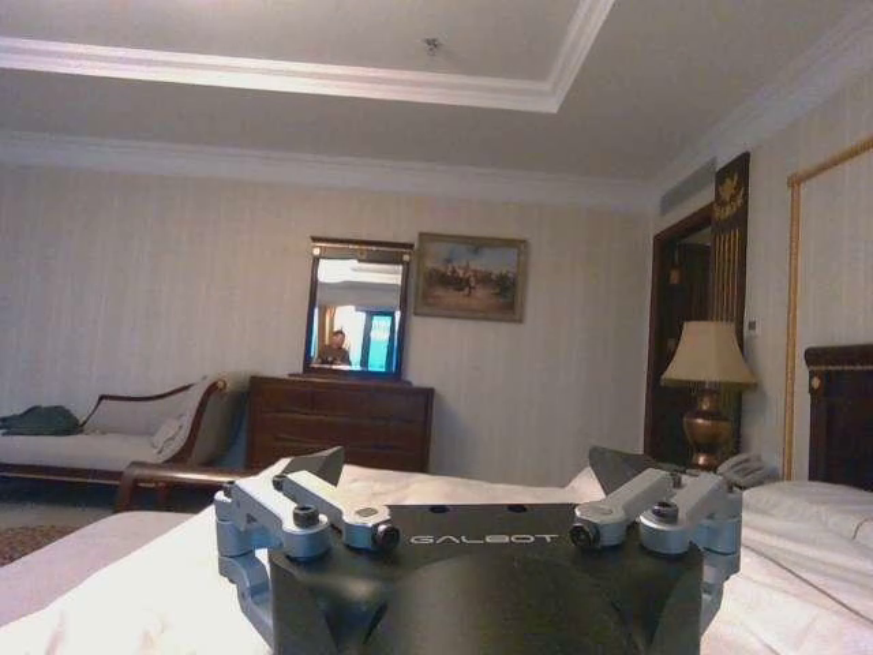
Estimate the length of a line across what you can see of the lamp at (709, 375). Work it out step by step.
Actual size ~ 57.5 cm
Opposite edges: (685, 433), (733, 323)
Apparent size = sqrt((733 - 685)**2 + (433 - 323)**2) = 120 px
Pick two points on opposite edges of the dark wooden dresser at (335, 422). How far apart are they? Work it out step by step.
Actual size ~ 111.0 cm
Opposite edges: (248, 420), (429, 425)
Apparent size = sqrt((429 - 248)**2 + (425 - 420)**2) = 181 px
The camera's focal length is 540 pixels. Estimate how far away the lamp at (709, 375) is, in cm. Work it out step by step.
Distance from the camera = focal length * actual size / apparent size = 540 * 57.5 / 120 = 258.8 cm
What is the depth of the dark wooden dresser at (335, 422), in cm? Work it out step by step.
Distance from the camera = focal length * actual size / apparent size = 540 * 111.0 / 181 = 331.2 cm
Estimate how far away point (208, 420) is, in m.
3.094
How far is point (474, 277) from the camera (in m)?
3.855
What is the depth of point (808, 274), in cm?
227.4
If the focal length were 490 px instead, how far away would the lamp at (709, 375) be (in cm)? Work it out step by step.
Distance from the camera = focal length * actual size / apparent size = 490 * 57.5 / 120 = 234.8 cm
